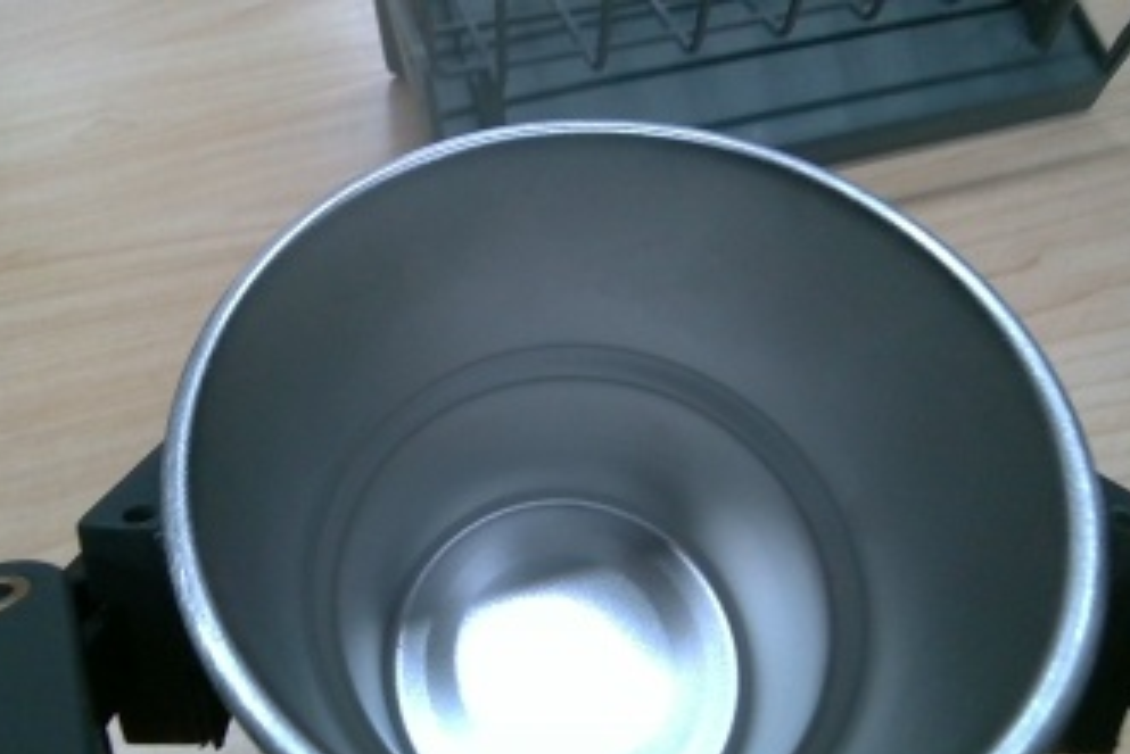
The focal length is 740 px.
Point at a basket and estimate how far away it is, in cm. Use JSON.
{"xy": [739, 69], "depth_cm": 23.5}
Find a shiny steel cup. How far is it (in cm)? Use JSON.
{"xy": [636, 513], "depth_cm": 12.3}
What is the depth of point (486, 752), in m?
0.106
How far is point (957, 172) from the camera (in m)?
0.241
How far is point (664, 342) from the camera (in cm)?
9.2
